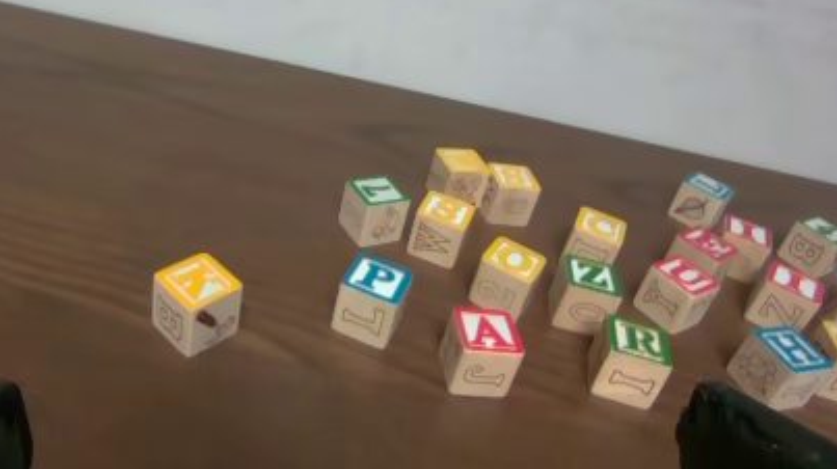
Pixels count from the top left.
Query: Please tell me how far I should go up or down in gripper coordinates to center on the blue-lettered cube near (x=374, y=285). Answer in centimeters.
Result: Down: 11.7 centimeters.
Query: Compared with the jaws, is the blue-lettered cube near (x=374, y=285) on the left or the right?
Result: Right.
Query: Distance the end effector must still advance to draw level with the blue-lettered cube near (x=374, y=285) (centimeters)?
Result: 20.4 centimeters.
